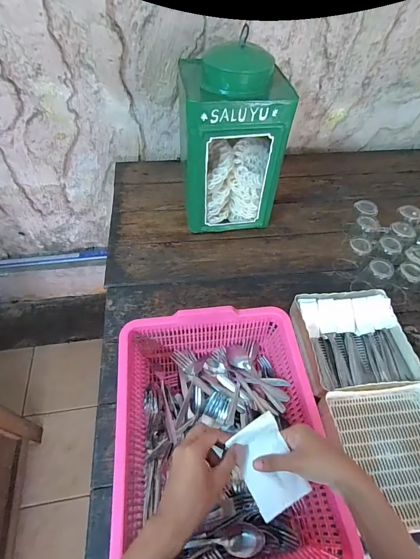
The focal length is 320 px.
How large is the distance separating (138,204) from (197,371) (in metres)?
0.552

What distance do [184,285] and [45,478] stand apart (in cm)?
92.3

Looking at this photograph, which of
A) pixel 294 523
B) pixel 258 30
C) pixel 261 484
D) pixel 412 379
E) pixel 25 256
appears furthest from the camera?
pixel 25 256

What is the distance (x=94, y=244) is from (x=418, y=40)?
1.340m

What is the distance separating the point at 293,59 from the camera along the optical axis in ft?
2.927

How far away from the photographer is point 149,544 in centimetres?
31.6

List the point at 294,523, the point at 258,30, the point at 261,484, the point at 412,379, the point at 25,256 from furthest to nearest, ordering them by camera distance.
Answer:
1. the point at 25,256
2. the point at 258,30
3. the point at 412,379
4. the point at 294,523
5. the point at 261,484

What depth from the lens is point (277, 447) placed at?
41.5 centimetres

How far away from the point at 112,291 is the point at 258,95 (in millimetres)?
543

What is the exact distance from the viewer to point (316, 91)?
3.202 ft

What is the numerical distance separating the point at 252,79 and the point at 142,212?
1.442 feet

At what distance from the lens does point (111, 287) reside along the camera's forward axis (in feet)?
2.467

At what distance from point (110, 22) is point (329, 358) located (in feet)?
3.107

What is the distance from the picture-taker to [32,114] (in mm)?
956

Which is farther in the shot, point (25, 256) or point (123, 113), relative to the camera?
point (25, 256)

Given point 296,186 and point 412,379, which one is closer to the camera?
point 412,379

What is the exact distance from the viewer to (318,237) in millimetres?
872

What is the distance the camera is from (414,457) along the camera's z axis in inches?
22.46

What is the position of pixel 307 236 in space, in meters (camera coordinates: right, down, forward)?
(0.267, -0.117, 0.872)

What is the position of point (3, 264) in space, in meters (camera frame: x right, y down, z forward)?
(-0.943, -0.067, 1.445)

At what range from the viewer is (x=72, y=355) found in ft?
4.576

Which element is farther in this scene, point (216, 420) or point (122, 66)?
point (122, 66)

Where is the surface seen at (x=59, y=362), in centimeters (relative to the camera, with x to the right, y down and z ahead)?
(-65.1, 36.1, 136.6)
